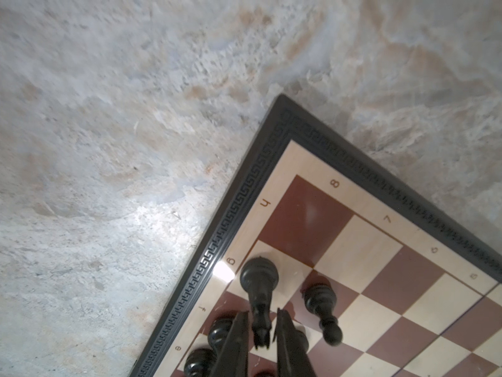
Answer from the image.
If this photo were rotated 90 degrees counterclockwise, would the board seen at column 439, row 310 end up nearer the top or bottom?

top

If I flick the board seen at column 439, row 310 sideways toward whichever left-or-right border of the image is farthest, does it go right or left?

left

